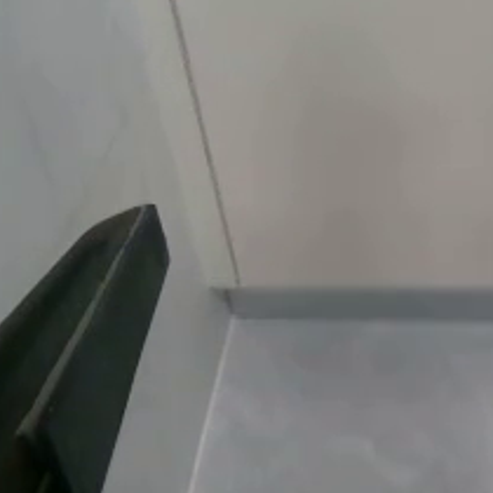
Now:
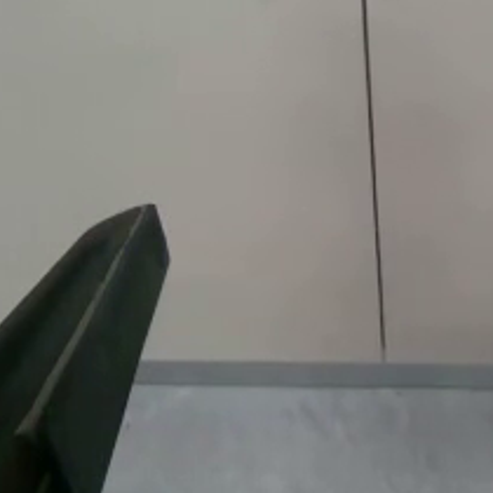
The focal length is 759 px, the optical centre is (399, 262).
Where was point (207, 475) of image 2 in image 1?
[423, 399]
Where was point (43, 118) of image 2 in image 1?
[350, 49]
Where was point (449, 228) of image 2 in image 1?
out of view
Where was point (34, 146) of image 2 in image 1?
[333, 76]
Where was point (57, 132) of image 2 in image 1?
[359, 63]
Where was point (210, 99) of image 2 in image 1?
out of view
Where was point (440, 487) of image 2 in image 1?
out of view
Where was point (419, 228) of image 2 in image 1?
out of view
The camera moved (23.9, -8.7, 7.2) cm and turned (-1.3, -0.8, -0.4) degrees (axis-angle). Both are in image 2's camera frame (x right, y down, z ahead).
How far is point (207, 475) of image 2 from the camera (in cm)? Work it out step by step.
Match in image 1: (423, 399)
Lens distortion: small
Corrected for the turn = (423, 399) rotated by (1.3, 0.8, 0.4) degrees = (433, 382)
Disparity in x = 433 - 207 = 226 px
Pixels from centre = 433 - 399 = 34 px
Depth = (focal length * move right - pixels from centre * move ahead) / disparity = (759 * 23.9 - 34 * 7.2) / 226 = (18140.1 - 244.8) / 226 = 17895.3 / 226 = 79.2 cm
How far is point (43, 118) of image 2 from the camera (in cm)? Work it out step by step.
Match in image 1: (350, 49)
Lens distortion: small
Corrected for the turn = (350, 49) rotated by (1.3, 0.8, 0.4) degrees = (362, 30)
Disparity in x = 362 - 43 = 319 px
Pixels from centre = 362 - 399 = -37 px
Depth = (focal length * move right - pixels from centre * move ahead) / disparity = (759 * 23.9 - (-37) * 7.2) / 319 = (18140.1 - (-266.4)) / 319 = 18406.5 / 319 = 57.7 cm
